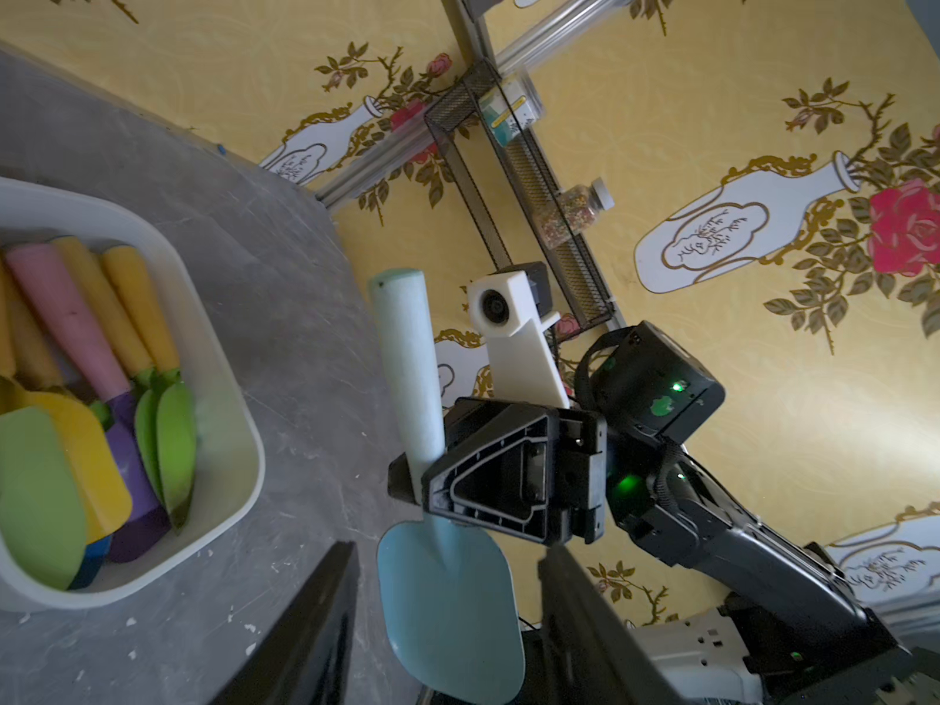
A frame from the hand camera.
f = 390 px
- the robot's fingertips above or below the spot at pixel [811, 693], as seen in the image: above
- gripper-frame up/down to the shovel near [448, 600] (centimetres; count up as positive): -10.5
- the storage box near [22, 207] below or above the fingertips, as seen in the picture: above
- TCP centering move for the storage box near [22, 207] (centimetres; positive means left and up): [27.0, 4.7]
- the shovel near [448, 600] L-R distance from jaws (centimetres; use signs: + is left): -0.4
